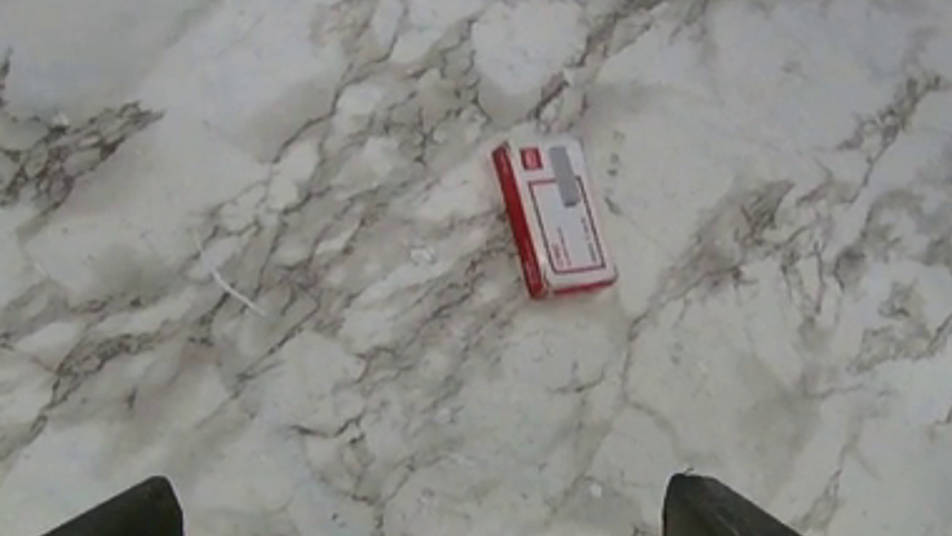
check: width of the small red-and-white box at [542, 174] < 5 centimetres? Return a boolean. True
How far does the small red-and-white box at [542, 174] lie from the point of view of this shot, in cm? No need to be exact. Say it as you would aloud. Forty-two centimetres.
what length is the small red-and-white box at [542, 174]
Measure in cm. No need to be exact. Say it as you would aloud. Seven centimetres.
